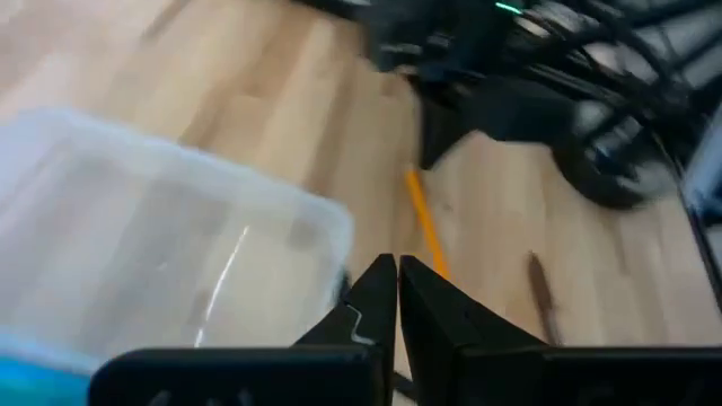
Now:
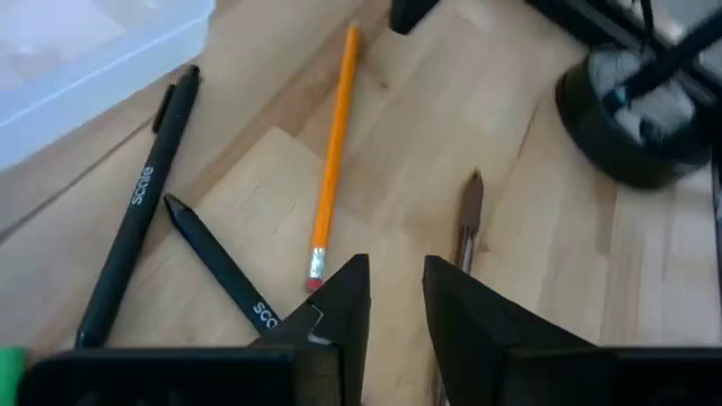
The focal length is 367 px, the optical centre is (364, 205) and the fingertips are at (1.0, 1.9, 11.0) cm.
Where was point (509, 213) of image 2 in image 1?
[561, 274]
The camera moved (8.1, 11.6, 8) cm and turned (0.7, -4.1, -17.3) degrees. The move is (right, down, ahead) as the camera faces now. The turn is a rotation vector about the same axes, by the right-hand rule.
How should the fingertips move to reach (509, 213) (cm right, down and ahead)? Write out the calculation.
In image 1: (561, 274)
Lens distortion: small
Corrected for the turn = (561, 274) rotated by (-0.7, 4.1, 17.3) degrees = (565, 343)
Disparity in y = 343 − 213 = 130 px
Pixels from centre = 343 − 205 = 138 px
Depth = (focal length × move down − pixels from centre × move ahead) ÷ disparity = (367 × 11.6 − 138 × 8) ÷ 130 = (4257.2 − 1104) ÷ 130 = 3153.2 ÷ 130 = 24.3 cm
Right of the camera = (x − centre x) × depth ÷ focal length = (509 − 364) × 24.3 ÷ 367 = 9.6 cm
Down from the camera = (y − centre y) × depth ÷ focal length = (213 − 205) × 24.3 ÷ 367 = 0.5 cm
From the fingertips = (right, down, depth) − fingertips = (9.6, 0.5, 24.3) − (1.0, 1.9, 11.0) = (8.6, -1.4, 13.3) cm
If I closed now, would that point be between the fingertips? no
